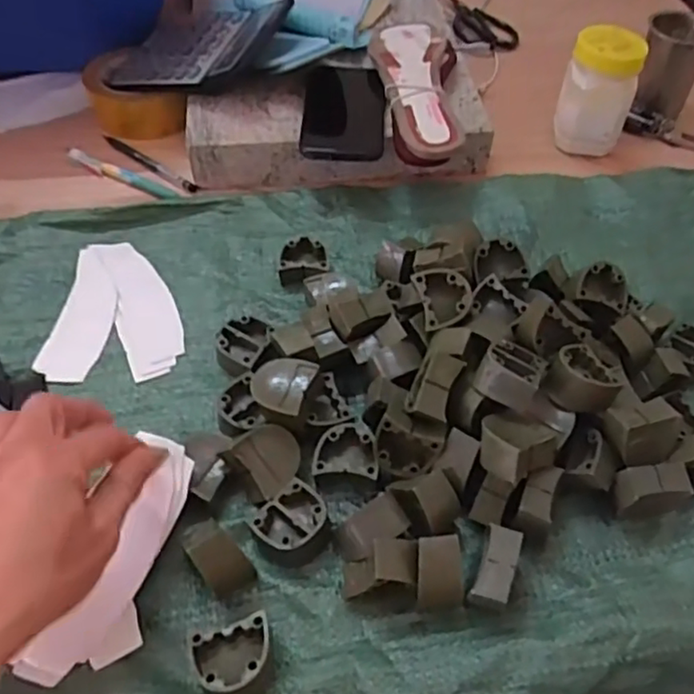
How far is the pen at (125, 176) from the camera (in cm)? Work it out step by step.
Edges: (67, 153), (180, 198)
Physical size parallel to the image plane ≈ 11.9 cm
Size in the image = sqrt((180 - 67)^2 + (198 - 153)^2) = 122 px
Focal length ≈ 630 px
Depth = focal length * physical size / size in the image = 630 * 11.9 / 122 = 61.5 cm
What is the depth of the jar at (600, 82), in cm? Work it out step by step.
Edges: (617, 25), (579, 155)
Physical size parallel to the image plane ≈ 14.2 cm
Size in the image = sqrt((617 - 579)^2 + (155 - 25)^2) = 135 px
Depth = focal length * physical size / size in the image = 630 * 14.2 / 135 = 66.3 cm
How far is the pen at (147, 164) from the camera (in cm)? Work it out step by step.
Edges: (103, 135), (196, 192)
Physical size parallel to the image plane ≈ 11.0 cm
Size in the image = sqrt((196 - 103)^2 + (192 - 135)^2) = 109 px
Depth = focal length * physical size / size in the image = 630 * 11.0 / 109 = 63.6 cm
